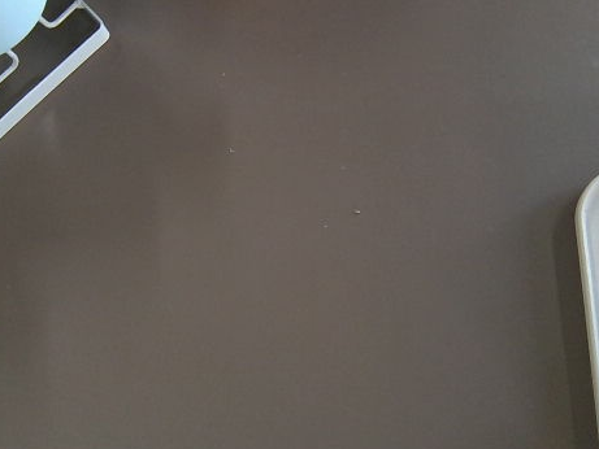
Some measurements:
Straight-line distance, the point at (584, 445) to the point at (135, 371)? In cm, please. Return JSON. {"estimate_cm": 27.2}
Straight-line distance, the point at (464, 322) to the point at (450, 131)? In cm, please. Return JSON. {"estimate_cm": 12.1}
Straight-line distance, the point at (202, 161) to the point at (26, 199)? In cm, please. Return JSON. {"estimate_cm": 11.8}
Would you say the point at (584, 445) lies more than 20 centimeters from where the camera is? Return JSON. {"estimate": true}
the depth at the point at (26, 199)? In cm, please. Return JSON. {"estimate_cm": 39.0}
